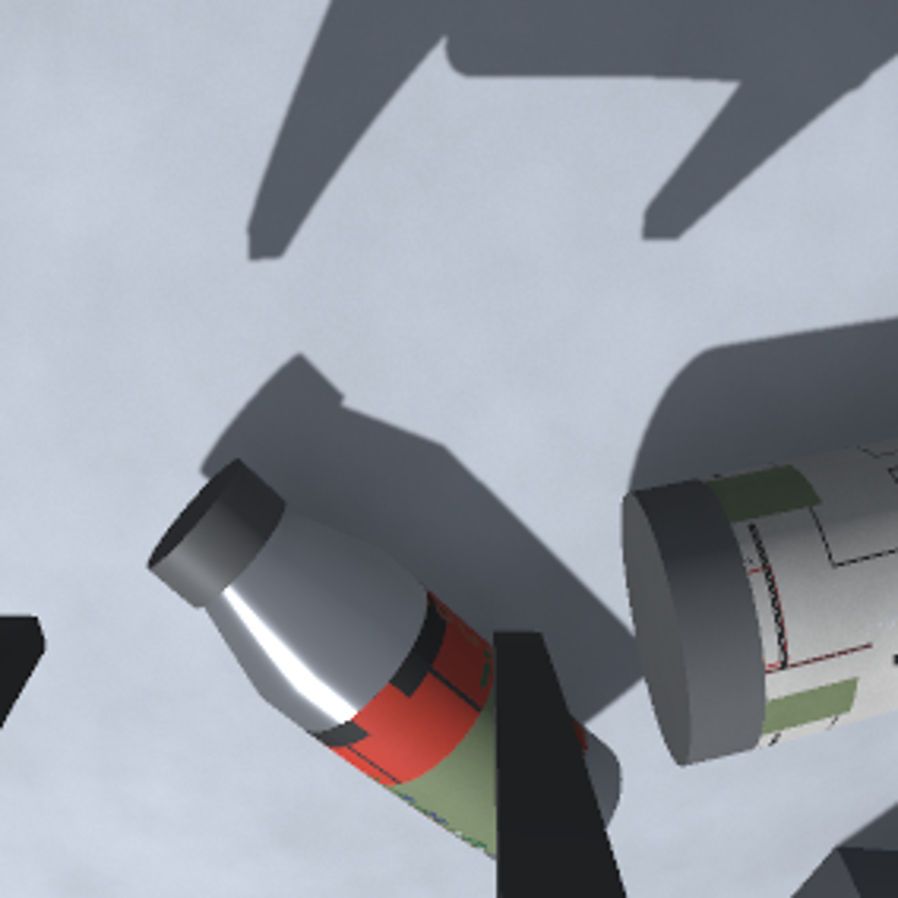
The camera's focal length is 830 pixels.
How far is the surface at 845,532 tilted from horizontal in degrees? 57°
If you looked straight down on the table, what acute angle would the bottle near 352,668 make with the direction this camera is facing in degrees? 38°
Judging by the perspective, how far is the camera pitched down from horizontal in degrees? 67°
